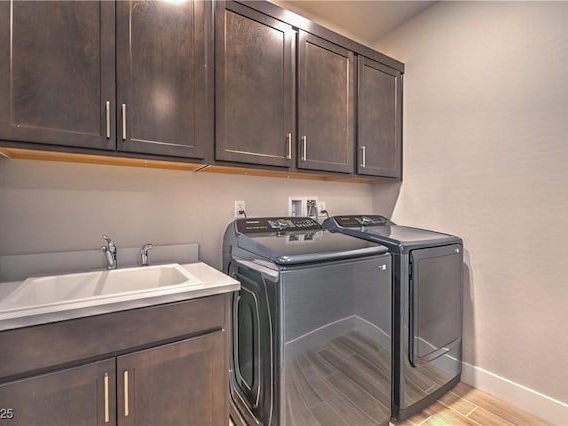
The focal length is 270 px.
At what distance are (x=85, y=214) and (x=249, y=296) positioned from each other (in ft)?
3.24

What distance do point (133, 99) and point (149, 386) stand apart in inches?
48.5

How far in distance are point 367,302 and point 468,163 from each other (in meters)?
1.34

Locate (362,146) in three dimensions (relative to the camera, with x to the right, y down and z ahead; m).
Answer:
(0.60, -0.51, 2.07)

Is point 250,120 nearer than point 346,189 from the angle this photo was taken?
Yes

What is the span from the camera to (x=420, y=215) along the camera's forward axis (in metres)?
2.27

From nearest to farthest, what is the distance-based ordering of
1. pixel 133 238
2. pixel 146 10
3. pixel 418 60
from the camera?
pixel 146 10 < pixel 133 238 < pixel 418 60

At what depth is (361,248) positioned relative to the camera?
1465 mm

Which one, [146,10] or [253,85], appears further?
[253,85]

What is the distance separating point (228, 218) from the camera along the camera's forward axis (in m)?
1.86

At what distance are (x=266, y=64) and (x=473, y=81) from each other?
1493mm

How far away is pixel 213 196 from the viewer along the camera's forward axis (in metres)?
1.80

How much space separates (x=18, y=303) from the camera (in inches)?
35.4

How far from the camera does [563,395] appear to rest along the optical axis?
1573 millimetres

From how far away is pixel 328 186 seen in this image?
2.38m

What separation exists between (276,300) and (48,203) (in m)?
1.25

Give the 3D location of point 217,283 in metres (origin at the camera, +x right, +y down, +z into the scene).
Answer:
(-0.30, 0.31, 1.17)

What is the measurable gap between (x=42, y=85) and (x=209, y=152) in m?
0.71

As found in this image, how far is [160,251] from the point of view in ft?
5.18

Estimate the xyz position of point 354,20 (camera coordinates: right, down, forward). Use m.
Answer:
(0.60, -1.65, 2.31)

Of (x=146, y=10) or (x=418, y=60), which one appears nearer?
(x=146, y=10)

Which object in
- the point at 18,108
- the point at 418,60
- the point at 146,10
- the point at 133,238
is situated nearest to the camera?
the point at 18,108

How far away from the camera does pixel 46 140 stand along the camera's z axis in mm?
1065
